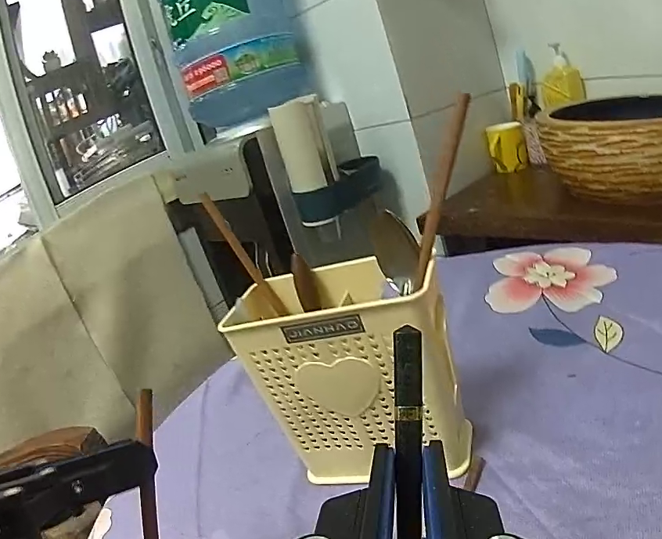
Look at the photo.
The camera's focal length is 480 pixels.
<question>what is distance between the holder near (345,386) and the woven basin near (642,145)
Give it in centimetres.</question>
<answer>roughly 57 centimeters</answer>
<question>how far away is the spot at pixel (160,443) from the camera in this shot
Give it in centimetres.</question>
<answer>The camera is 49 centimeters from the spot at pixel (160,443).</answer>
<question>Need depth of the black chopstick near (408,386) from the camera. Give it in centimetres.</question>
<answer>Looks like 11 centimeters.</answer>
